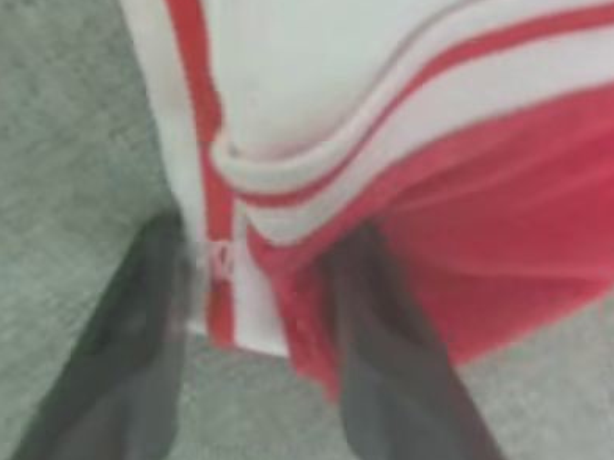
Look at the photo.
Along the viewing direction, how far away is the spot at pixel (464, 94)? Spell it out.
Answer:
Nine centimetres.
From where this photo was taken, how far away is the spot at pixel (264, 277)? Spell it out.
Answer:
Nine centimetres.
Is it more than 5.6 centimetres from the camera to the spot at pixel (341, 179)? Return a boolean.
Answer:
True
